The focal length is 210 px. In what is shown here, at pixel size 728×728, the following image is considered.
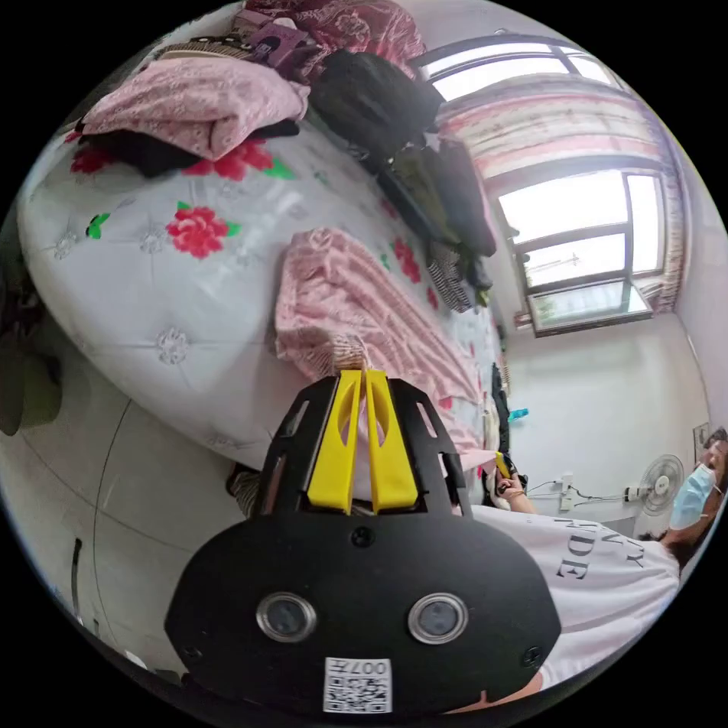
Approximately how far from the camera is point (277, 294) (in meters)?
0.26

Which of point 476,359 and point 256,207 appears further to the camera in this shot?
point 476,359

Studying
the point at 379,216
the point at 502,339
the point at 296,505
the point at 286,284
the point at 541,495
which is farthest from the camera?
the point at 502,339

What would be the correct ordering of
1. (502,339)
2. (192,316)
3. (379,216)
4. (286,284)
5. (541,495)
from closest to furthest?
1. (192,316)
2. (286,284)
3. (379,216)
4. (541,495)
5. (502,339)

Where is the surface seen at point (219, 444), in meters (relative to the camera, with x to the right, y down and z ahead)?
(-0.159, 0.087, 0.194)

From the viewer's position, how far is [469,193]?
44.6 cm

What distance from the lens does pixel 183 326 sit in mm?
164

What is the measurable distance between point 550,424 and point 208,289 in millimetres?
2477

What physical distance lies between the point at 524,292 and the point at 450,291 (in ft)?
6.44

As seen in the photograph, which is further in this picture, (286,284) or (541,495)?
(541,495)

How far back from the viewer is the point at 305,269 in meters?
0.28

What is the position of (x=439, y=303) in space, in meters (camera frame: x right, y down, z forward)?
(0.264, -0.215, 0.712)

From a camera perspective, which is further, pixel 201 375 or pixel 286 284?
pixel 286 284

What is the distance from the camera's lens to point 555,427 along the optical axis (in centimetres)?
149.1

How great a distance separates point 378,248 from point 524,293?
2339 mm

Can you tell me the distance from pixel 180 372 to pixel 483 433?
1.26 meters

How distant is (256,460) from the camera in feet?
0.72

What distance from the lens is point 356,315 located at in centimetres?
35.4

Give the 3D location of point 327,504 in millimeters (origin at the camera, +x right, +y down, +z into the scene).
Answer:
(-12, 44, 59)

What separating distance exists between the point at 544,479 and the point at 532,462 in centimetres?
21.2

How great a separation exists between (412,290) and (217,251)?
19.00 inches

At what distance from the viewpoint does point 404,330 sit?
469 millimetres

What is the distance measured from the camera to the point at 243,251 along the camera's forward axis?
223 millimetres
